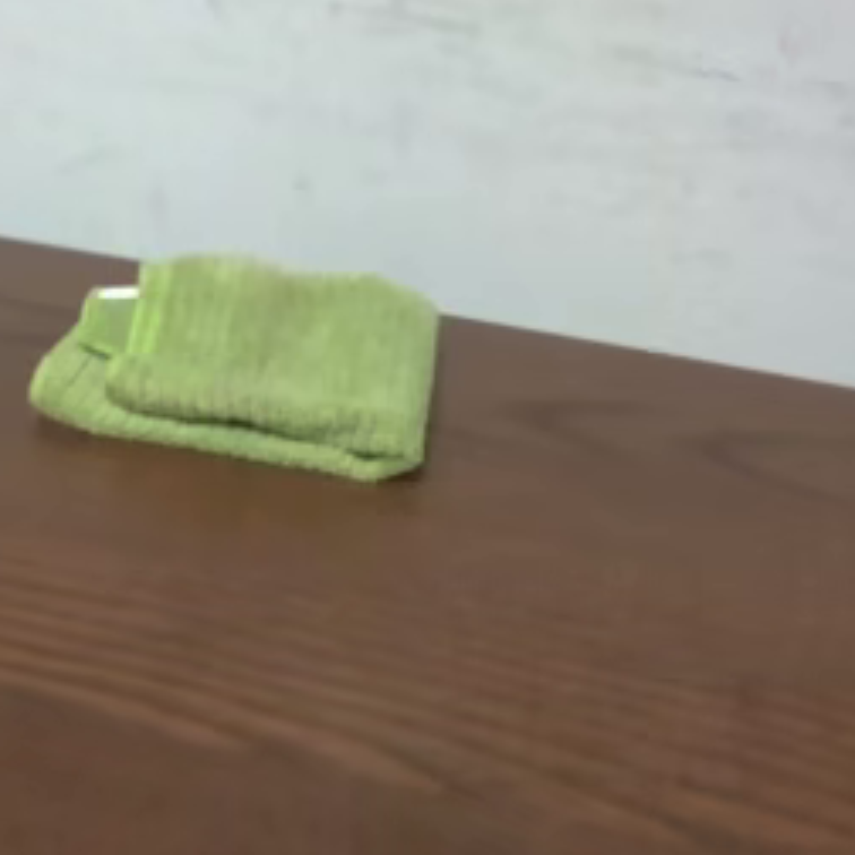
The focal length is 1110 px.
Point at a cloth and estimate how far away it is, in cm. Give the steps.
Position in the image: (262, 361)
Opposite edges: (76, 327), (430, 389)
Size in the image = √((430 − 76)² + (389 − 327)²) = 359 px
Physical size ≈ 16.0 cm
Depth = focal length × physical size ÷ size in the image = 1110 × 16.0 ÷ 359 = 49.5 cm
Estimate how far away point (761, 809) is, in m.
0.34
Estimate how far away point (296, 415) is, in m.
0.46
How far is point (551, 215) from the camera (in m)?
0.60
